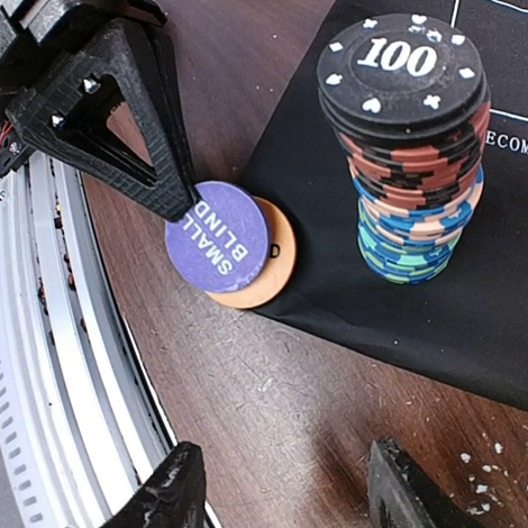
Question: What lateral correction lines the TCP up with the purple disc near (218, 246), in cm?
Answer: Left 3 centimeters.

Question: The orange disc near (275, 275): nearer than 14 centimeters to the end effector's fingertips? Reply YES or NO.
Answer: YES.

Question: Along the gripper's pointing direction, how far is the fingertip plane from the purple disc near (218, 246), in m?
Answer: Around 0.08 meters.

